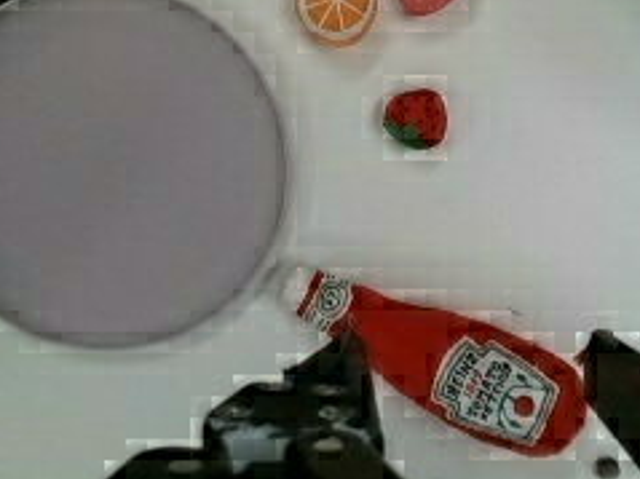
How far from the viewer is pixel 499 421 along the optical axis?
1.728 feet

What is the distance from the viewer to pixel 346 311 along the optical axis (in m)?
0.563

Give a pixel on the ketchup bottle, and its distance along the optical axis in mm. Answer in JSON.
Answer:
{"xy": [451, 367], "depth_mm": 534}

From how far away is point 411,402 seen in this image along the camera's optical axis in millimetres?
581

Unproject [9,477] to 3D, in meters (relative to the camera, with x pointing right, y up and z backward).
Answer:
(-0.213, -0.163, -0.573)

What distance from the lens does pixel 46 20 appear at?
549 millimetres

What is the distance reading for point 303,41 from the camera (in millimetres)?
571

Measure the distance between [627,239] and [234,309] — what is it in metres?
0.282

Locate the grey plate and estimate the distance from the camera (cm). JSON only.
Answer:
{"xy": [103, 167], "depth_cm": 55.8}

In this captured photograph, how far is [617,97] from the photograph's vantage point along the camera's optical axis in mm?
584

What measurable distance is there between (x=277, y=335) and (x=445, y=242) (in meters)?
0.135

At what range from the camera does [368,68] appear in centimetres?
57.3

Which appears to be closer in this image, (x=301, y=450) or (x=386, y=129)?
(x=301, y=450)

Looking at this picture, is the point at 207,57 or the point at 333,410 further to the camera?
the point at 207,57

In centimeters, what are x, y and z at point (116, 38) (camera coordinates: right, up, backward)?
(-13.7, 13.5, -55.3)

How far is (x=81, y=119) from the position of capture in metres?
0.555

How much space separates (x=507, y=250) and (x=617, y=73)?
14.8cm
